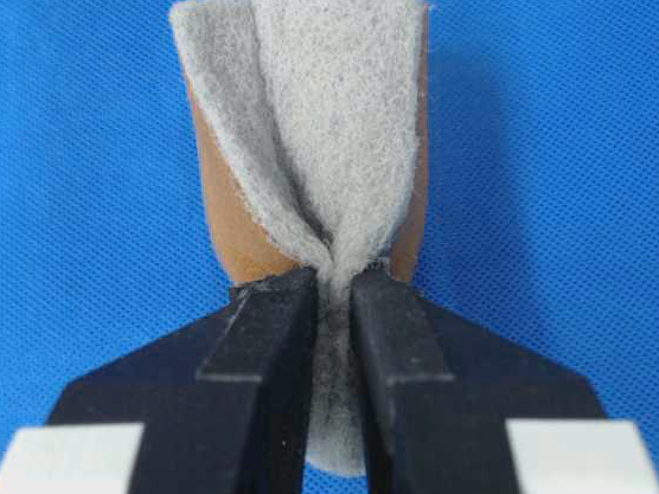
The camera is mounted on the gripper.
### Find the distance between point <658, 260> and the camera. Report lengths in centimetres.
Depth: 18.6 centimetres.

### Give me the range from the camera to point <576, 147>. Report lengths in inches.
Depth: 7.6 inches.

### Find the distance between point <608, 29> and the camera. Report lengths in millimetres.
I'd say 197 millimetres.

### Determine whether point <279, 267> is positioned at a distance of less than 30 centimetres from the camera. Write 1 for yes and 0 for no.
1

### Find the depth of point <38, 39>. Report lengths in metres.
That's 0.204 metres.

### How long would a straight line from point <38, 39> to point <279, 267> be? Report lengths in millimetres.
Around 98 millimetres, point to point.

